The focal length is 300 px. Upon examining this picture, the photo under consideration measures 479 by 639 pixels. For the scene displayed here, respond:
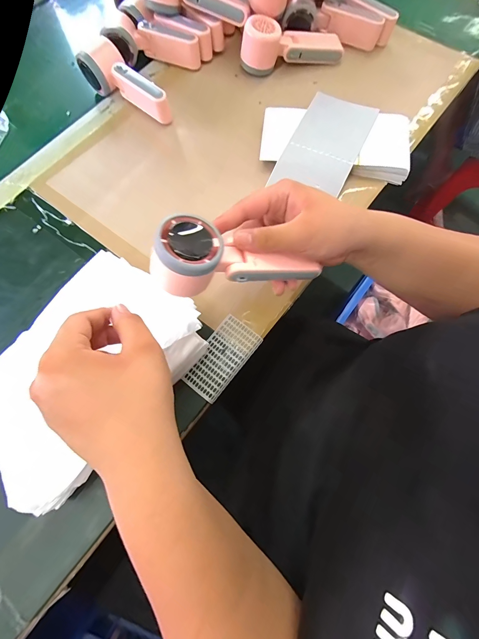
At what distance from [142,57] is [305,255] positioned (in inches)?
19.32

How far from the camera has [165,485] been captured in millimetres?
189

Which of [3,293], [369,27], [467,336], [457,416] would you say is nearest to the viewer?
[457,416]

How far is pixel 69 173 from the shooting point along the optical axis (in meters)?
0.43

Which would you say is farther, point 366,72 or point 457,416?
point 366,72

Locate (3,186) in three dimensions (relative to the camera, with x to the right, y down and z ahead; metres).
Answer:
(-0.338, -0.191, 0.424)

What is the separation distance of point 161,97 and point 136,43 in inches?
6.11

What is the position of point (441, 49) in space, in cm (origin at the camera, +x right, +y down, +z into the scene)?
(35.0, -46.7, 51.1)

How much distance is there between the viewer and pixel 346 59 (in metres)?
0.50

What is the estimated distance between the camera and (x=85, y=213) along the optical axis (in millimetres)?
414

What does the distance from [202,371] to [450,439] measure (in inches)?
9.33

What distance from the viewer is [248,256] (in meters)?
0.28

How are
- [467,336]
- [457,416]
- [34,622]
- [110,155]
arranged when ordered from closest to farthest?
[457,416] < [467,336] < [34,622] < [110,155]

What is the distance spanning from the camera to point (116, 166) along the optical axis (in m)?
0.43

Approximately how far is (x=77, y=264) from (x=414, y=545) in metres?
0.44

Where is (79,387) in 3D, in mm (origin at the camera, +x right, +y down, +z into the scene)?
(-102, 43, 189)

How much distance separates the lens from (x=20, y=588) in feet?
0.94

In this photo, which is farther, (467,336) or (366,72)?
(366,72)

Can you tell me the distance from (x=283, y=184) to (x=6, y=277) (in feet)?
1.23

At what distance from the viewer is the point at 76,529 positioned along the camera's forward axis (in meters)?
0.31

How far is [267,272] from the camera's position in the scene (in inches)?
11.14

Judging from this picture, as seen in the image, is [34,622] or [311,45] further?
[311,45]

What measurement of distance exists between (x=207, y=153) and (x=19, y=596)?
1.864ft
